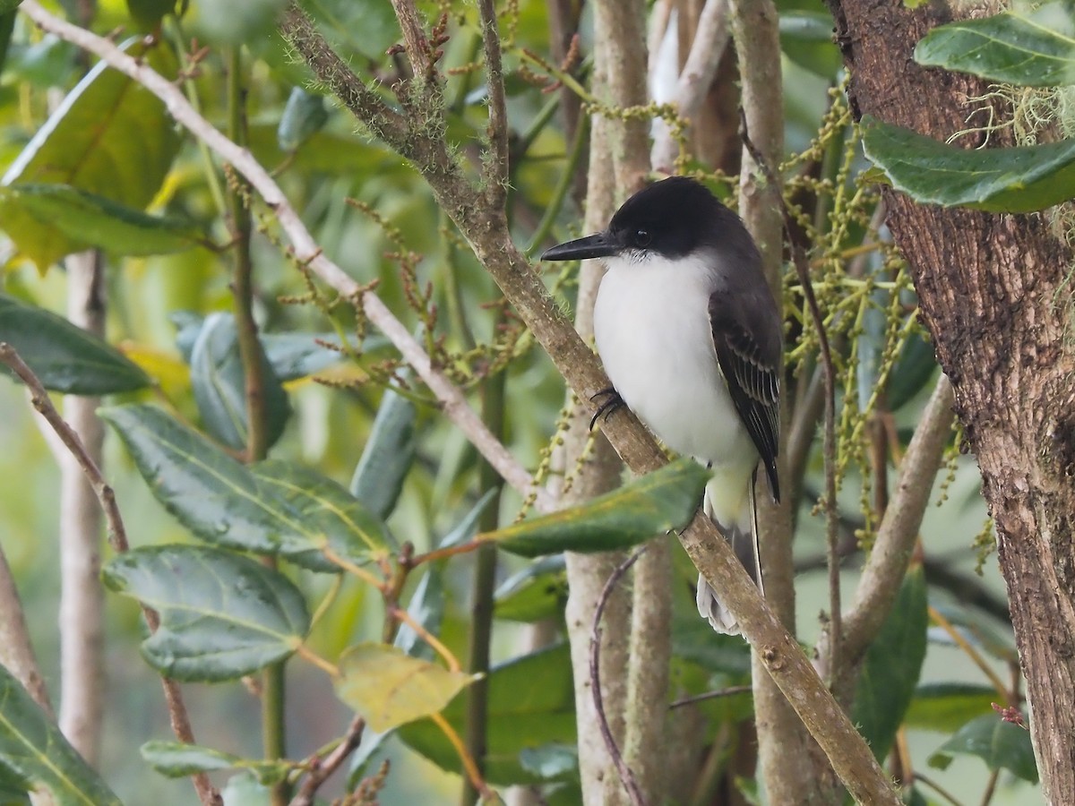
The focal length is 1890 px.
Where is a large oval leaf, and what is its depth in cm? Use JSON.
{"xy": [243, 493], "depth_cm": 72.9}
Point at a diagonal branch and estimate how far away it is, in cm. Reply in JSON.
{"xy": [898, 526], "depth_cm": 82.7}
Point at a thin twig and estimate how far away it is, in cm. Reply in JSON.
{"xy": [829, 415], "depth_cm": 78.4}
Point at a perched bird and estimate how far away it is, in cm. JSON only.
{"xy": [693, 347], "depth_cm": 102.3}
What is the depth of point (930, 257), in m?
0.732
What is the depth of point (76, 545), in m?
0.985
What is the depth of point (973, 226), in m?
0.723
